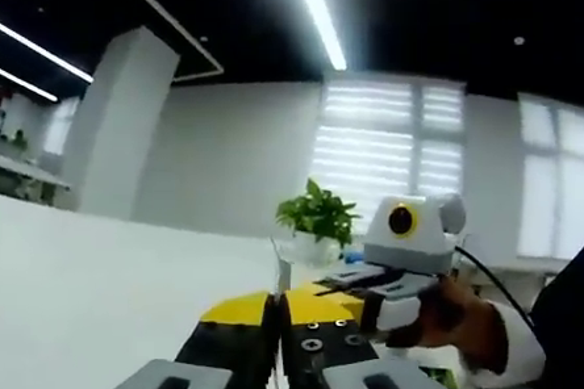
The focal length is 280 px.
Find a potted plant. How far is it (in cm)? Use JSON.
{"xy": [318, 217], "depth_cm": 113.3}
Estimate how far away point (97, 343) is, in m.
0.172
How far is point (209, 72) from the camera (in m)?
3.359
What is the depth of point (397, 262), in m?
0.204
